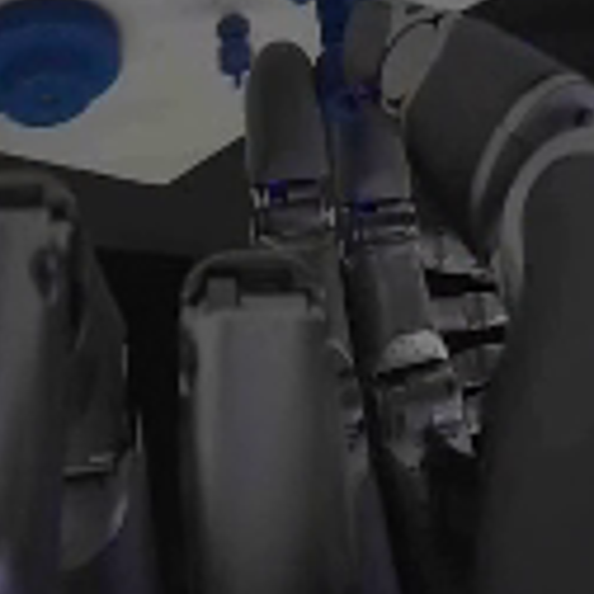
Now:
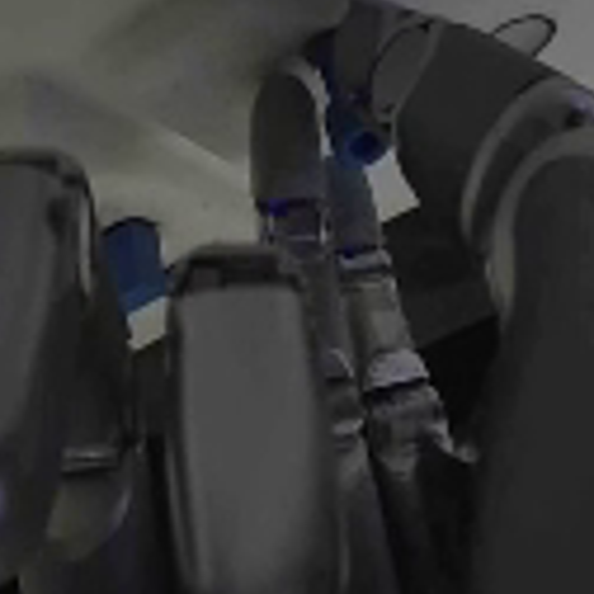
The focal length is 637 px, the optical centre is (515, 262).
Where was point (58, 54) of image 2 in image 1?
out of view
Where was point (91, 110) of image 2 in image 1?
out of view
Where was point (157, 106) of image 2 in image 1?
out of view
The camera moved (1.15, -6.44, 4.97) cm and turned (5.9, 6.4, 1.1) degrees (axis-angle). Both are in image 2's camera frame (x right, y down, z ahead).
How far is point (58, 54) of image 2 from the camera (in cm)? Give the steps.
In image 1: out of view, so can't triangulate
Estimated depth ≈ 10.0 cm
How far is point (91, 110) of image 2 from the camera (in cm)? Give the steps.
In image 1: out of view, so can't triangulate
Estimated depth ≈ 11.7 cm
